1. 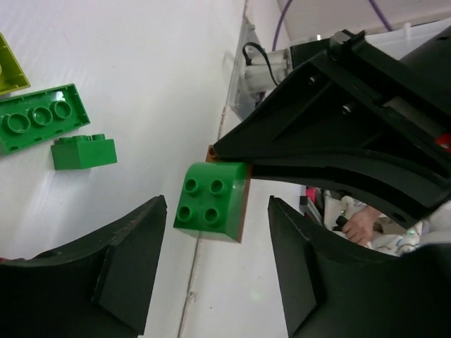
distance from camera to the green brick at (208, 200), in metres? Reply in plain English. Around 0.148 meters.
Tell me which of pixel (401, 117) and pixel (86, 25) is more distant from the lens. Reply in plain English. I think pixel (86, 25).
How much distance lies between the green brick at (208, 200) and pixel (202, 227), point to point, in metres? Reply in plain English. Roughly 0.015 meters.
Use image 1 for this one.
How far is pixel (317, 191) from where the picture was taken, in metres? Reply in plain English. 1.022 meters from the camera.
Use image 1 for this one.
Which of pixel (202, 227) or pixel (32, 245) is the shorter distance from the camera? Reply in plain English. Going with pixel (202, 227).
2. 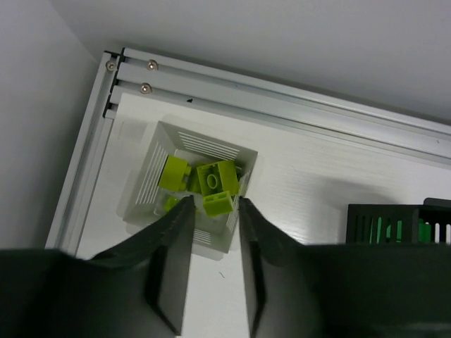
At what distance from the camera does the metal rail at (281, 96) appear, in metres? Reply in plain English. Close to 0.329 meters.
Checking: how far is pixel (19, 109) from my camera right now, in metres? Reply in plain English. Estimated at 0.300 meters.
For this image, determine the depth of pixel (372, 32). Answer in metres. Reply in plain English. I'd estimate 0.239 meters.
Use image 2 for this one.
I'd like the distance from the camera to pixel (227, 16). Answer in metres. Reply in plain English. Roughly 0.261 meters from the viewpoint.
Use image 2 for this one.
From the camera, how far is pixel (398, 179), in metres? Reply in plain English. The depth is 0.309 meters.
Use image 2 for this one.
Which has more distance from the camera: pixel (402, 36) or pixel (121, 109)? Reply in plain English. Pixel (121, 109) is further.
